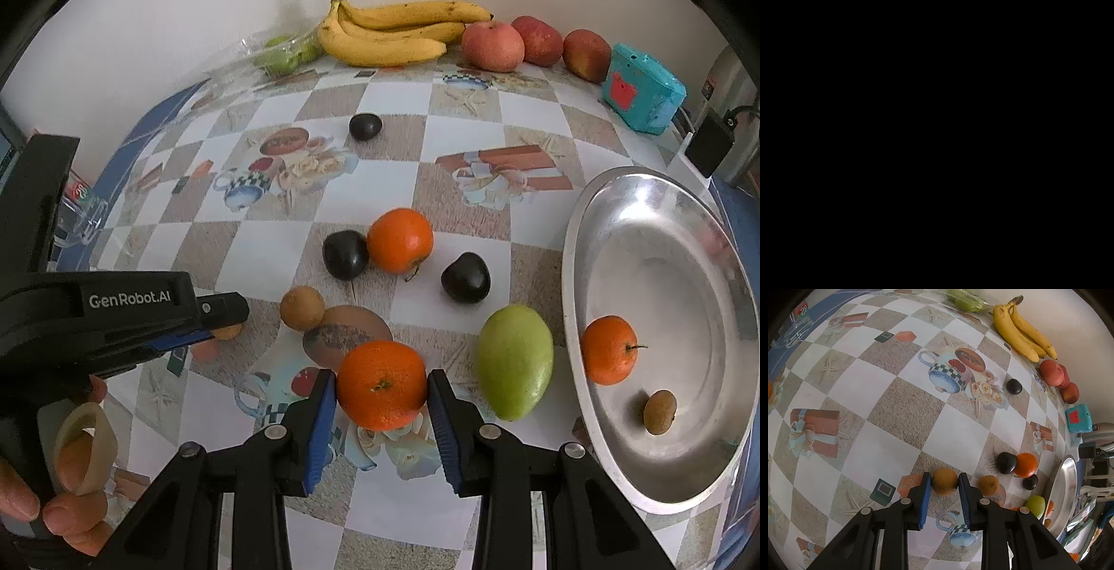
Question: Not the pixel distance, the real one: how far is the checkered tablecloth seen at [889, 410] from the round brown fuzzy fruit seen at [944, 482] in cm?
Answer: 9.0

Question: I'm trying to tell which is farther from the camera, the checkered tablecloth seen at [889, 410] or the spot at [1028, 476].
Answer: spot at [1028, 476]

Question: From where this photo was taken, how far away is the round brown fuzzy fruit seen at [944, 482] in cm?
Answer: 11.6

Question: Nearer to camera: the spot at [977, 361], or the spot at [852, 456]?
Answer: spot at [852, 456]

Question: Work out whether the spot at [848, 451] or the spot at [1026, 435] is the more distant one.
Answer: spot at [1026, 435]

Question: How long would a straight line from the spot at [1026, 435] to the spot at [852, 456] be in cm?
Answer: 24.3

Question: Say the depth of the spot at [870, 457]. In cm, please.
Answer: 11.6

